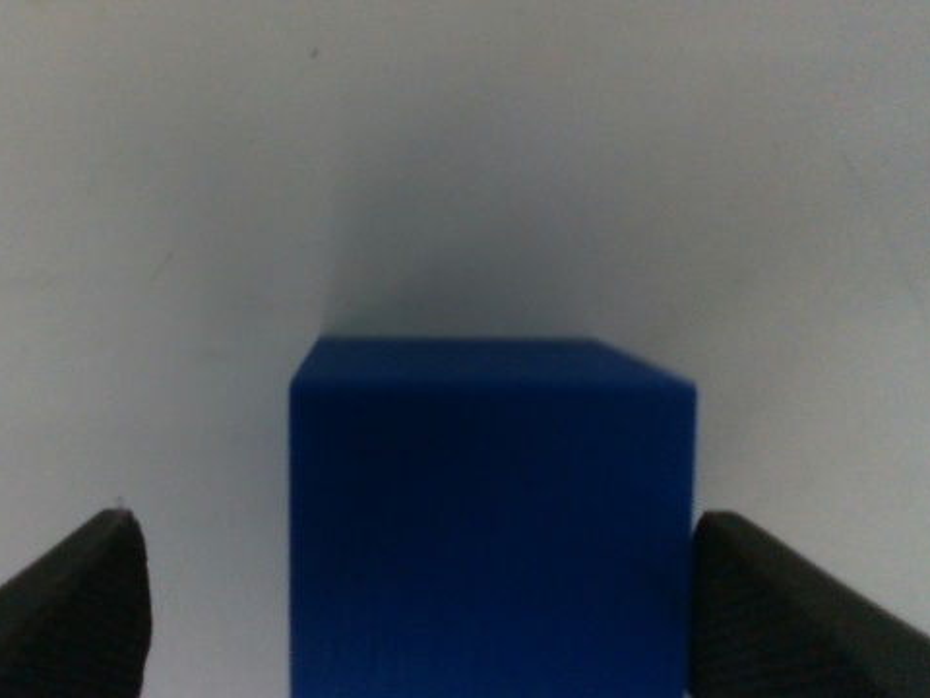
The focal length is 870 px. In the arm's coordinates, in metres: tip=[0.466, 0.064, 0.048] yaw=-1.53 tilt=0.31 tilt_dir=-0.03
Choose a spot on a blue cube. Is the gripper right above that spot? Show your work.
Blue cube: pixel (493, 452)
Spot straight below the gripper: (407, 589)
Offset right in the image ≈ 0.010 m
Offset up in the image ≈ 0.020 m
Image right, in the arm's axes = (cos(yaw), sin(yaw)) = (cos(-1.53), sin(-1.53)) = (0.041, -0.999)
Image up, in the arm's axes = (-sin(yaw), cos(yaw)) = (0.999, 0.041)
Move = offset right × image right + offset up × image up = 0.010 × (0.041, -0.999) + 0.020 × (0.999, 0.041) = (0.020, -0.009) m
Target = tip + move = (0.466, 0.064) + (0.020, -0.009) = (0.486, 0.055) m
Distance to move = √(0.020² + (-0.009)²) = 0.022 m
Lined up (within 0.02 m)? 0.022 ≥ 0.02, so no
